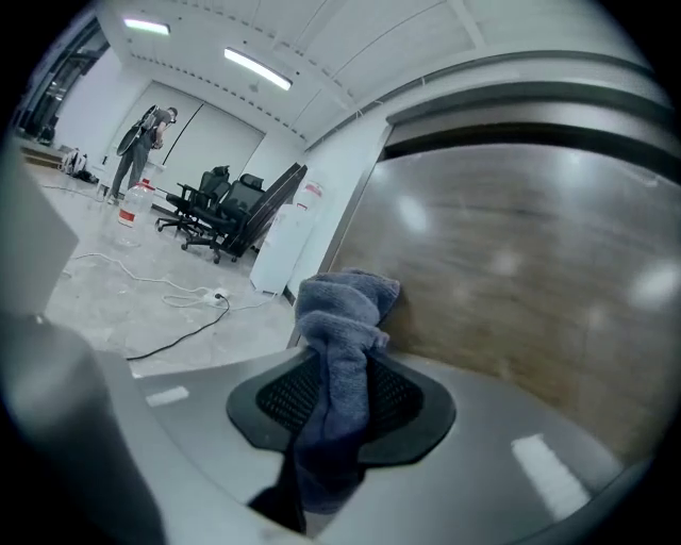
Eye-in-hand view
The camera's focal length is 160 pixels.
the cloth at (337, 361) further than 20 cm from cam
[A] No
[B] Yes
A
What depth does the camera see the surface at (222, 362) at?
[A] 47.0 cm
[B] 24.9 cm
A
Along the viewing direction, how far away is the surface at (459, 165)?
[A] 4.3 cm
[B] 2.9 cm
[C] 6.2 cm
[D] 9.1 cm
D
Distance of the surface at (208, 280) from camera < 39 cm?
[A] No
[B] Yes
A
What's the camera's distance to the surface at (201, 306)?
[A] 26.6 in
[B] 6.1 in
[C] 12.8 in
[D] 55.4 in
A
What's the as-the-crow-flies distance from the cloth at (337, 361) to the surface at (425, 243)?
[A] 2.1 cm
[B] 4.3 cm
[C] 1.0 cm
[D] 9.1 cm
D
